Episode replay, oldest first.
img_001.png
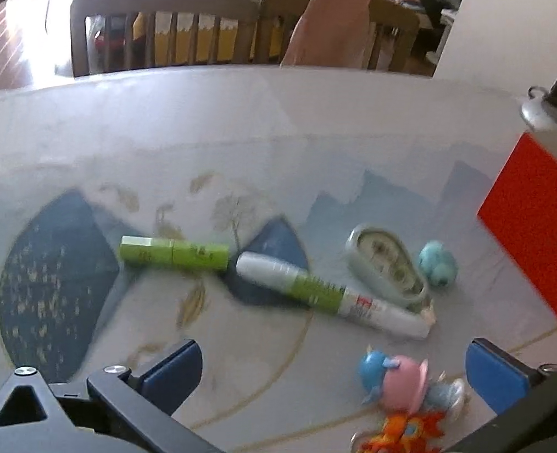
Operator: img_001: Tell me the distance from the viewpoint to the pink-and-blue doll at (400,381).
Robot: 8.7 inches
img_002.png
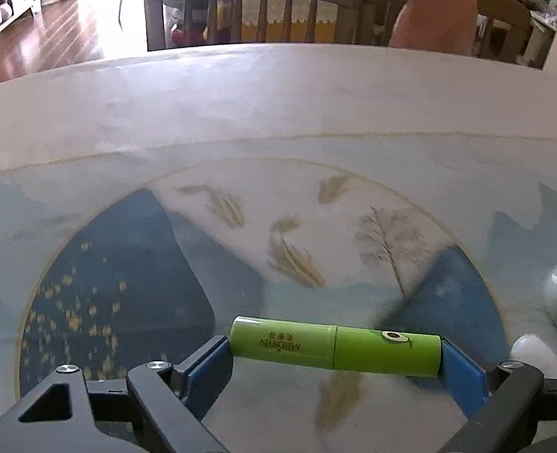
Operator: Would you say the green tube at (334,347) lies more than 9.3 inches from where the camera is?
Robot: no
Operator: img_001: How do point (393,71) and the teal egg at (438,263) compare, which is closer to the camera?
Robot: the teal egg at (438,263)
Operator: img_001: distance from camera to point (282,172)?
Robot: 15.4 inches
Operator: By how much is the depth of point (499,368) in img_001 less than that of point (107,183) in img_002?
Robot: 6.0 inches
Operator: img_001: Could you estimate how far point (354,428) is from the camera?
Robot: 8.9 inches
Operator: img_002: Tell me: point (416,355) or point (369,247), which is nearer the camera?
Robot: point (416,355)
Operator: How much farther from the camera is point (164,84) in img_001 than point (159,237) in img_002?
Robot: 10.6 inches
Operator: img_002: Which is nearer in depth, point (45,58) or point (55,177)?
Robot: point (55,177)
